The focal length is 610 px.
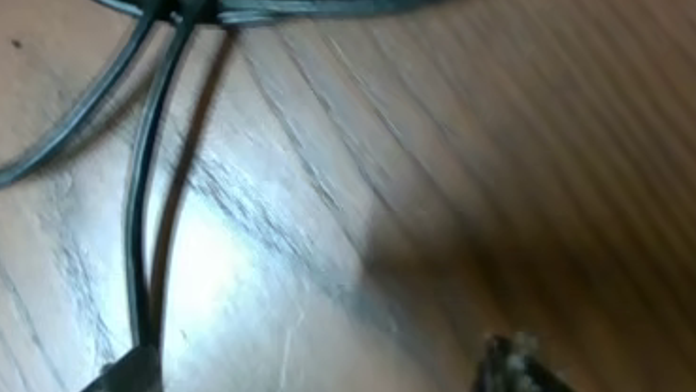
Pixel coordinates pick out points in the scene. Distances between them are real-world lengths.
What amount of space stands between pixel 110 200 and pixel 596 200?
0.371 feet

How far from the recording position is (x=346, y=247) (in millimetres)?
140

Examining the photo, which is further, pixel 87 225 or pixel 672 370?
pixel 87 225

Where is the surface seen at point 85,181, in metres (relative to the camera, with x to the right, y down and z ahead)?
(-0.067, -0.004, 0.152)

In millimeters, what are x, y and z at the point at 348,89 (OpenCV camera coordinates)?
(0, -24, 136)

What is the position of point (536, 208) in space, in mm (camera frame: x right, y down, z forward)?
(39, 3, 131)

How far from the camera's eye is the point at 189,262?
0.148 meters

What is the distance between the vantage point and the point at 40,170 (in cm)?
15.5

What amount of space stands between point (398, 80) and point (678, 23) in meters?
0.055

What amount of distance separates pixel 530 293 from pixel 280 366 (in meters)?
0.060

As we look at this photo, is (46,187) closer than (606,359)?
No

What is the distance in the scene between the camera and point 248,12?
0.448 feet

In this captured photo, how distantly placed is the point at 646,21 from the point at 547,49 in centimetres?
1.9

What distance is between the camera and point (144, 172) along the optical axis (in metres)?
0.147

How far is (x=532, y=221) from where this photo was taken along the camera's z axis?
0.131 meters

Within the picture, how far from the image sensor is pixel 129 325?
0.505ft

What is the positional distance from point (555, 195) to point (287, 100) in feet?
0.201

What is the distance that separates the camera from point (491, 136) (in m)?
0.131

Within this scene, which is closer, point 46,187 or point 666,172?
point 666,172

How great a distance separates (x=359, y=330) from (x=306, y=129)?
0.048 metres

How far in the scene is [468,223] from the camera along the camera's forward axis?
0.134m
